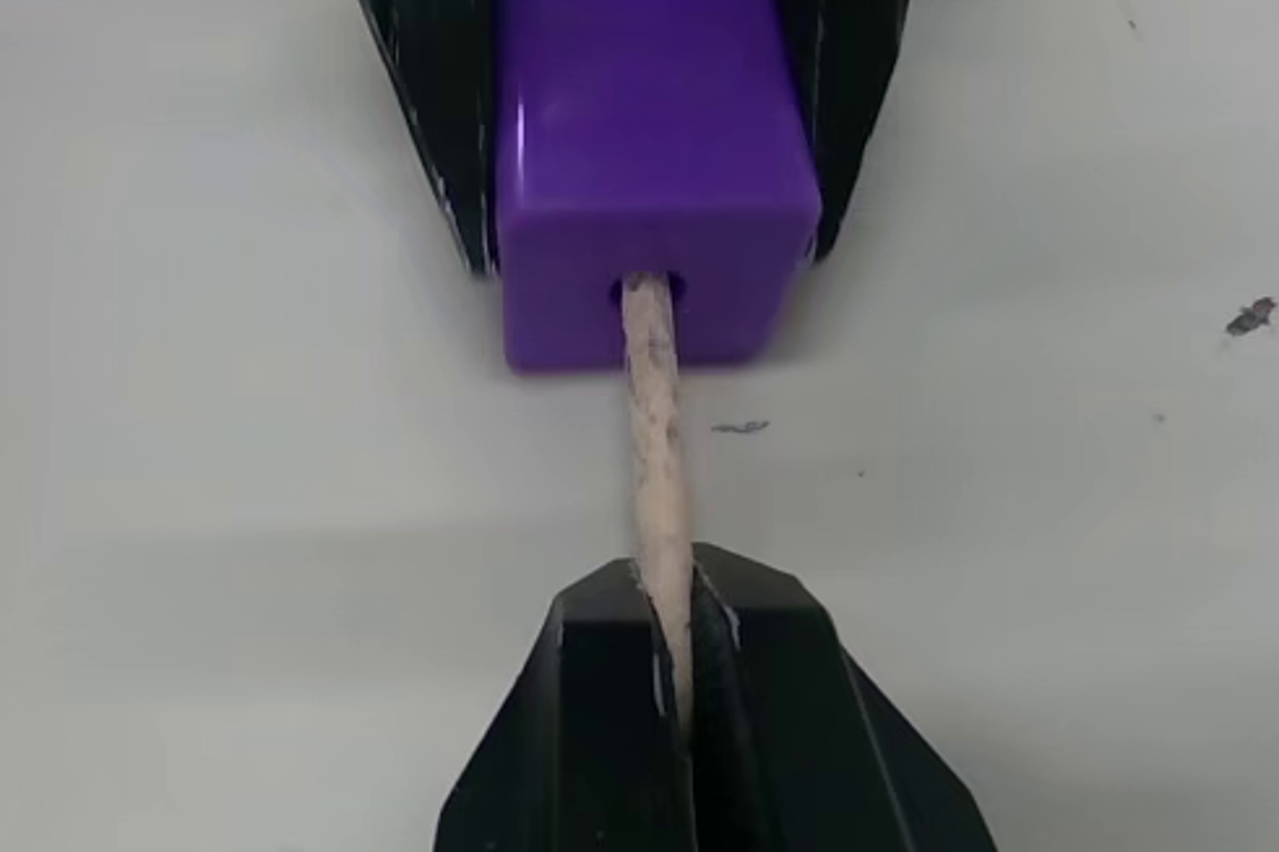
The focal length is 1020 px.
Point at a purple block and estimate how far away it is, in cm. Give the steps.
Pixel: (649, 123)
Edges: (497, 176), (812, 163)
Span in the image = √((812 − 497)² + (176 − 163)²) = 315 px
Real span ≈ 2.8 cm
Depth = focal length × real span / span in the image = 1020 × 2.8 / 315 = 9.1 cm
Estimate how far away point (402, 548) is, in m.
0.102
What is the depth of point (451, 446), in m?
0.106
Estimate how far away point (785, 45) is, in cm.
9.7
